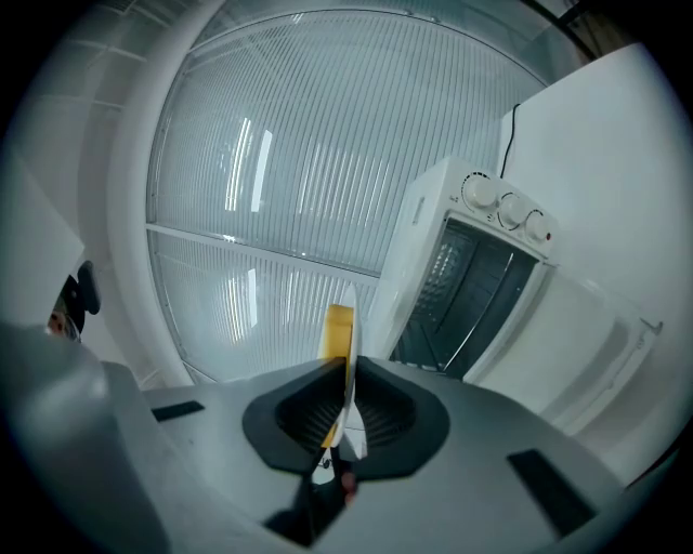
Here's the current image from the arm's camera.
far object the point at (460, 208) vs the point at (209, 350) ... The point at (209, 350).
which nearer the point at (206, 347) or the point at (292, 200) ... The point at (292, 200).
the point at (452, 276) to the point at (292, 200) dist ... 54.6 cm.
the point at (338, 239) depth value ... 50.3 cm.
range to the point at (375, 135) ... 38.4 cm.
